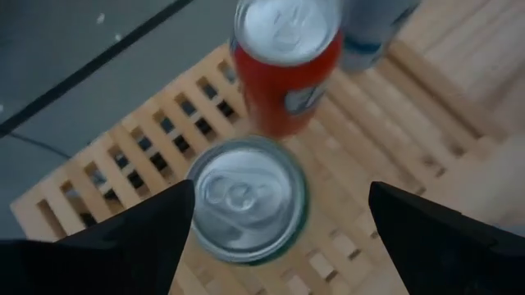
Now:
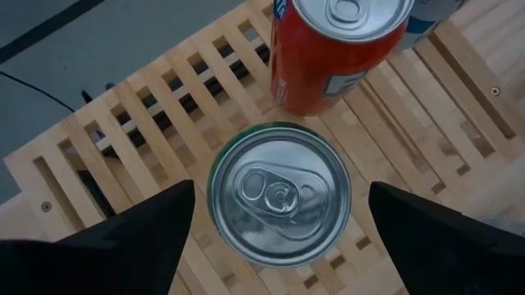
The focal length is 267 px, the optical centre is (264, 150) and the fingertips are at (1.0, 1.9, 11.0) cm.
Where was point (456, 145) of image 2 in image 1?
[433, 154]
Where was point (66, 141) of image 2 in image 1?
[67, 182]
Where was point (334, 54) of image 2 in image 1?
[285, 76]
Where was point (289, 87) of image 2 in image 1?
[260, 110]
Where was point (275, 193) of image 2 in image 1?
[235, 194]
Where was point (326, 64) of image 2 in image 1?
[281, 85]
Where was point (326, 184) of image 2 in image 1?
[280, 182]
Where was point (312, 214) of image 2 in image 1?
[271, 209]
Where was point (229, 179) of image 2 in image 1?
[199, 188]
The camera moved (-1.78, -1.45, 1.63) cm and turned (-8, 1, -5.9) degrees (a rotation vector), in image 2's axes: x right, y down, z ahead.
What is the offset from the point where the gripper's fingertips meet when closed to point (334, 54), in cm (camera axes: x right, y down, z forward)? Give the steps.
Same point in image 1: (285, 76)
Lens distortion: small
Corrected for the turn = (285, 76) rotated by (8, -1, 5.9) degrees = (291, 37)
Disparity in x = 291 − 334 = -43 px
Pixels from centre = 291 − 264 = 27 px
Depth = (focal length × move right − pixels from centre × move ahead) ÷ disparity = (267 × (-1.78) − 27 × 1.63) ÷ (-43) = (-475.26 − 44.01) ÷ (-43) = -519.27 ÷ (-43) = 12.1 cm
Right of the camera = (x − centre x) × depth ÷ focal length = (334 − 264) × 12.1 ÷ 267 = 3.2 cm
Down from the camera = (y − centre y) × depth ÷ focal length = (54 − 150) × 12.1 ÷ 267 = -4.4 cm
Offset = (right, down, depth) − fingertips = (3.2, -4.4, 12.1) − (1.0, 1.9, 11.0) = (2.2, -6.3, 1.1) cm
Between the fingers? no
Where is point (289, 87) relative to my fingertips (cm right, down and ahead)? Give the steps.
Same point in image 1: (260, 110)
Lens distortion: small
Corrected for the turn = (260, 110) rotated by (8, -1, 5.9) degrees = (261, 70)
Disparity in x = 261 − 289 = -28 px
Pixels from centre = 261 − 264 = -3 px
Depth = (focal length × move right − pixels from centre × move ahead) ÷ disparity = (267 × (-1.78) − (-3) × 1.63) ÷ (-28) = (-475.26 − (-4.89)) ÷ (-28) = -470.37 ÷ (-28) = 16.8 cm
Right of the camera = (x − centre x) × depth ÷ focal length = (289 − 264) × 16.8 ÷ 267 = 1.6 cm
Down from the camera = (y − centre y) × depth ÷ focal length = (87 − 150) × 16.8 ÷ 267 = -4.0 cm
Offset = (right, down, depth) − fingertips = (1.6, -4.0, 16.8) − (1.0, 1.9, 11.0) = (0.6, -5.9, 5.8) cm
Between the fingers? no
